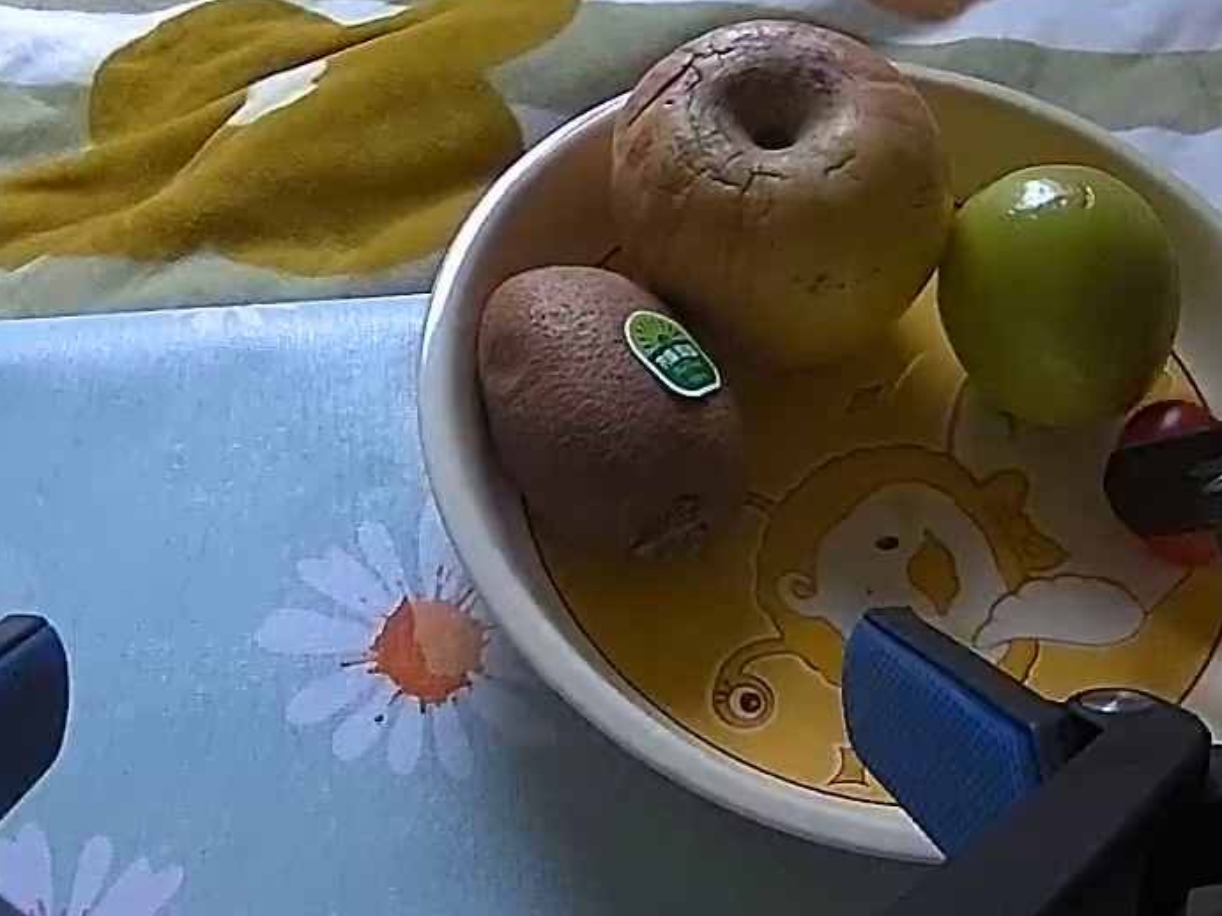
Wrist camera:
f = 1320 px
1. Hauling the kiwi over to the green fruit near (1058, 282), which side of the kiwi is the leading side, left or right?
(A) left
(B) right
B
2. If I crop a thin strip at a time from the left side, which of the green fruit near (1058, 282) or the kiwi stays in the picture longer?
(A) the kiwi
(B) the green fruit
B
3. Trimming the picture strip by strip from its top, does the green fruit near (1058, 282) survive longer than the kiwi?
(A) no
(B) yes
A
